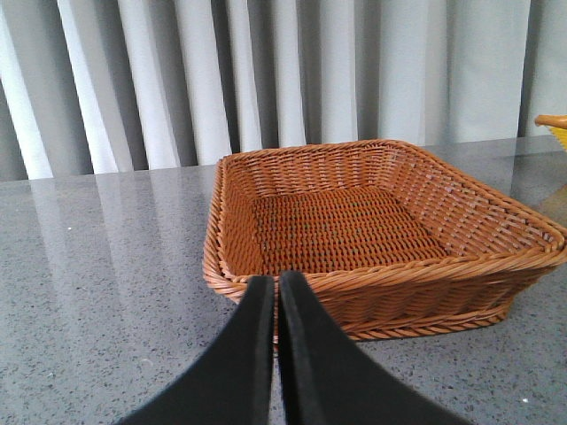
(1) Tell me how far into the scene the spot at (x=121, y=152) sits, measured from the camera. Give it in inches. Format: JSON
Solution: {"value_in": 29.8}
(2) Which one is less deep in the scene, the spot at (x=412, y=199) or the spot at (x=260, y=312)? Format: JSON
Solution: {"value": "spot at (x=260, y=312)"}
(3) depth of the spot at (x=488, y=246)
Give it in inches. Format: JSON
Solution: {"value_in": 13.9}
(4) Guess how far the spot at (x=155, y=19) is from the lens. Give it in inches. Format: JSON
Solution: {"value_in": 27.3}
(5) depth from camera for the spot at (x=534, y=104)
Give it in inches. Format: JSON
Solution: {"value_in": 31.1}
